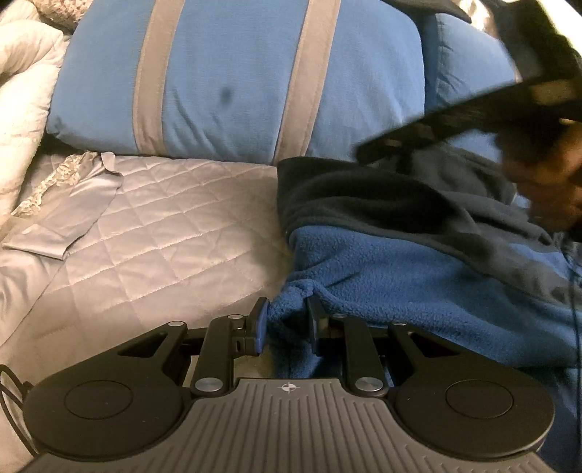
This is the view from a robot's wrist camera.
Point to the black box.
not in the image
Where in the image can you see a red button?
red button not found
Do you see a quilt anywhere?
yes
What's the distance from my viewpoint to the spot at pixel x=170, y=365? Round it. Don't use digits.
seven centimetres
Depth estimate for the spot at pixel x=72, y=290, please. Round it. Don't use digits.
fifteen centimetres
